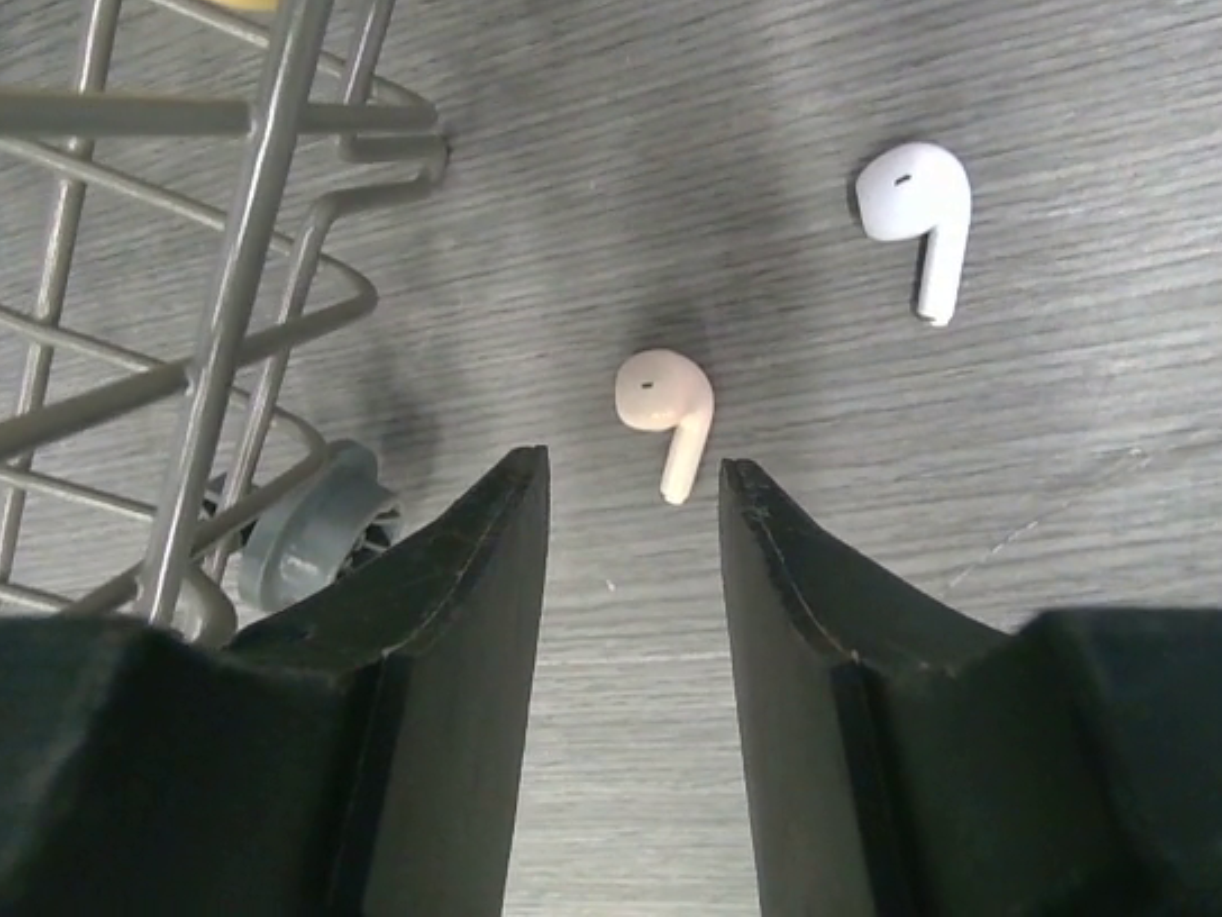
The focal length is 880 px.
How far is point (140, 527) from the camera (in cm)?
21.5
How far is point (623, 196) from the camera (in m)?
0.164
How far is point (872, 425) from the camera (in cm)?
16.5
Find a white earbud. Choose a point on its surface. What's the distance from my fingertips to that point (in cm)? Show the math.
Where the fingertips would meet: pixel (629, 483), depth ≈ 14.9 cm
White earbud: pixel (915, 192), depth ≈ 14.0 cm
Forward = object depth - fingertip depth = 14.0 - 14.9 = -0.9 cm
Right of the fingertips ≈ 4.6 cm
Down from the fingertips ≈ -4.7 cm
Total distance = √(forward² + right² + down²) = √((-0.9)² + 4.6² + (-4.7)²) = 6.6 cm
